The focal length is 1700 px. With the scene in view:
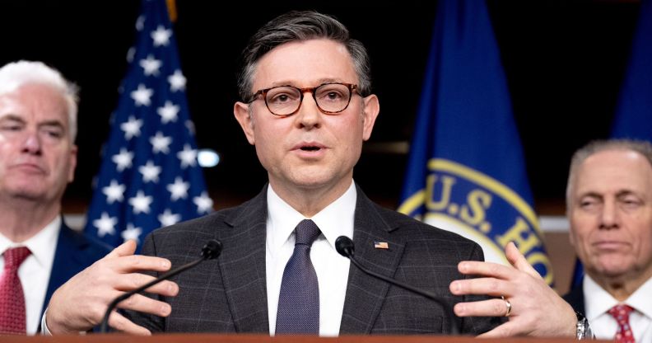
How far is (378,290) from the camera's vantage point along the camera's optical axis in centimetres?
394

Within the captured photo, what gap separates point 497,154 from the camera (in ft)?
22.3

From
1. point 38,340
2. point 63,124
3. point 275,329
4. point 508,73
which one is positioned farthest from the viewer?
point 508,73

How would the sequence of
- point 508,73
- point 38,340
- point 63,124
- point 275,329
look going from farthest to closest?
point 508,73 > point 63,124 > point 275,329 > point 38,340

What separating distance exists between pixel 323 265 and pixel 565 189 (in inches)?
193

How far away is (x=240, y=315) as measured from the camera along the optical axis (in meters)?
3.88

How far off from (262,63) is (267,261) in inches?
21.5

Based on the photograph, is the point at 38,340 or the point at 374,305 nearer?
the point at 38,340

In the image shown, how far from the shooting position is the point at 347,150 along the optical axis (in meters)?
4.21

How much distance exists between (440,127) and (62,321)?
326 centimetres

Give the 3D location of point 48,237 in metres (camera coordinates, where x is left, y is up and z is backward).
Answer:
(0.97, -0.23, -5.93)

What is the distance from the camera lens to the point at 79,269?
18.8 ft

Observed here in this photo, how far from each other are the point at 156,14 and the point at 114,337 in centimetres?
460

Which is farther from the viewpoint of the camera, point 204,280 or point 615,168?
point 615,168

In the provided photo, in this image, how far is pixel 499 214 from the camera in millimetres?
6684

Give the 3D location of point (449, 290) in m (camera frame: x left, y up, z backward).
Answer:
(-0.29, -0.28, -4.00)

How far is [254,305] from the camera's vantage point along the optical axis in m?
3.89

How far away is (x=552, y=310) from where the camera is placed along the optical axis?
11.9ft

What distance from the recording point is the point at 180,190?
7043mm

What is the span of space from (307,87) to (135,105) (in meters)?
3.05

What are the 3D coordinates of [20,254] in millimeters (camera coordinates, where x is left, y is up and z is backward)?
(1034, -280, -5773)

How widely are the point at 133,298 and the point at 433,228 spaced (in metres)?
1.01

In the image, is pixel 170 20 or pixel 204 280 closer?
pixel 204 280
